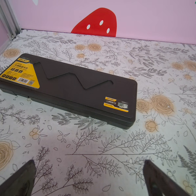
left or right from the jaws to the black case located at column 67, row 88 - left
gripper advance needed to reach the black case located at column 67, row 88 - 11.6 cm
